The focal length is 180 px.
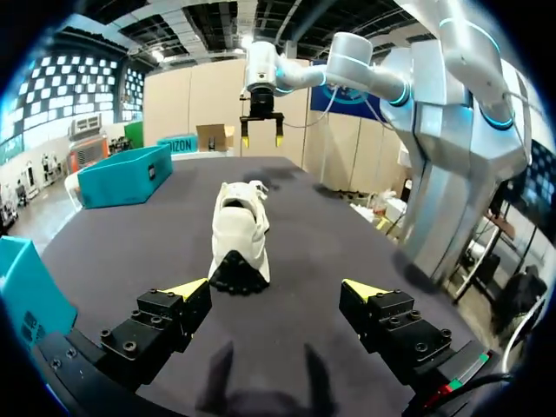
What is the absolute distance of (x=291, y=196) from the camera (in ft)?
1.885

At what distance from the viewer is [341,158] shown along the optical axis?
7.850 ft

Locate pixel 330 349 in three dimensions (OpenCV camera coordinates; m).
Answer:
(0.064, 0.162, 0.167)

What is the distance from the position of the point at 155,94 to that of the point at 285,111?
1908 mm

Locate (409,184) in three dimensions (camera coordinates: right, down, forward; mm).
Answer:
(1849, -392, 2049)

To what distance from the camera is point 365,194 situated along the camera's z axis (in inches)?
106.73

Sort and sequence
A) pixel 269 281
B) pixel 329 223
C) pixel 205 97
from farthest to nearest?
1. pixel 205 97
2. pixel 329 223
3. pixel 269 281

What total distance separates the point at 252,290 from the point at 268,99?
0.459 metres

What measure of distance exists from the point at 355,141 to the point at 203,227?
2.510 metres

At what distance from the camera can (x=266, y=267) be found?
273mm

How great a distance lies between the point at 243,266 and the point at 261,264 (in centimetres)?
4.3

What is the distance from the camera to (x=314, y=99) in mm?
1764

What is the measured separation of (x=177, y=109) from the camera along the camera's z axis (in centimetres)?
197.7

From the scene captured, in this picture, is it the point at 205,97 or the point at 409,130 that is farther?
the point at 205,97

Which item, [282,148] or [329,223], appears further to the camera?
[282,148]

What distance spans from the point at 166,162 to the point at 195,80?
2.023 metres

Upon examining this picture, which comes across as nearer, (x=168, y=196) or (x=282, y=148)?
(x=168, y=196)

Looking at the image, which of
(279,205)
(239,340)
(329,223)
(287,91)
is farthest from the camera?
(287,91)

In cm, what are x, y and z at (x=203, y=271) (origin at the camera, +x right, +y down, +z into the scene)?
(-11.9, 9.6, 27.2)

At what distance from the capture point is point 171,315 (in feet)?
0.200

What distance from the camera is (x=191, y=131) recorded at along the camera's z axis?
2.156 m

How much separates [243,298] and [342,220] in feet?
1.075

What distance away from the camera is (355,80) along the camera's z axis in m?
0.386
